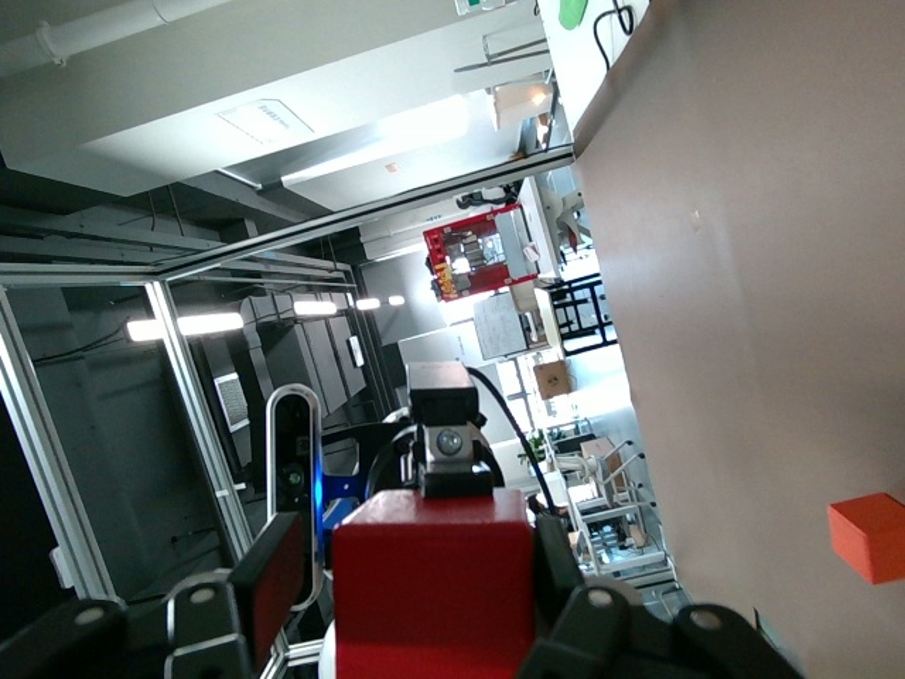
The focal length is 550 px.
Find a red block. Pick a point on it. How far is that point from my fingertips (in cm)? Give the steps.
Where the fingertips would meet: at (420, 541), depth ≈ 16.4 cm
Red block: at (431, 573), depth ≈ 13.9 cm
Forward = object depth − fingertip depth = 13.9 − 16.4 = -2.5 cm
Right of the fingertips ≈ 0.5 cm
Down from the fingertips ≈ -0.1 cm
Total distance = √(forward² + right² + down²) = √((-2.5)² + 0.5² + (-0.1)²) = 2.6 cm
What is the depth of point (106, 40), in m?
2.548
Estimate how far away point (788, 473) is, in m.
0.661
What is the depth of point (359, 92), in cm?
296.2
